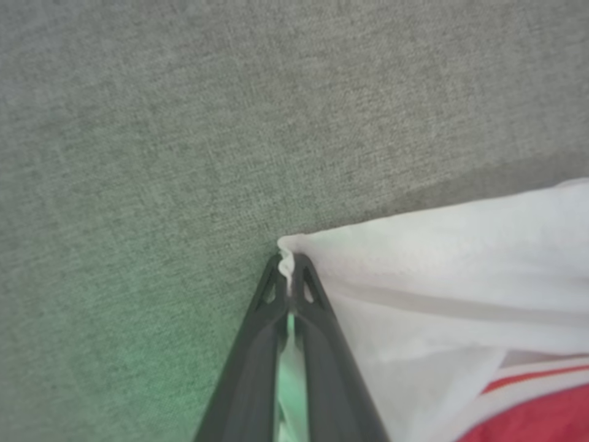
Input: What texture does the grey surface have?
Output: A fine woven texture
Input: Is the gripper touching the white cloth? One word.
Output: Yes
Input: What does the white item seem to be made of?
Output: Thin fabric
Input: Give me the range from the camera to the spot at <486, 258>.
Output: ~9.9 cm
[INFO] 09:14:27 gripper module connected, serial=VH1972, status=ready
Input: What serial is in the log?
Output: VH1972
